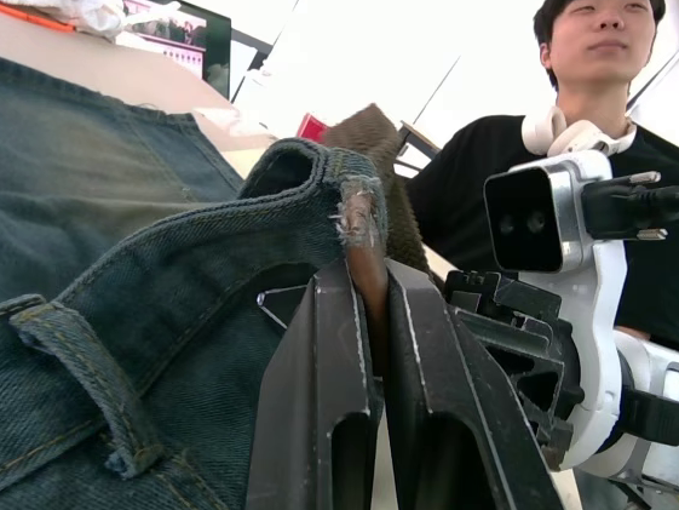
Does the camera see pixel (x=521, y=372) at a greater distance than pixel (x=352, y=367)? (Y/N)

Y

Can you tell how far the belt at (x=366, y=271) is from the camera in cm?

8.2 centimetres

Give me the depth of pixel (x=395, y=143). [cm]

15.4 centimetres

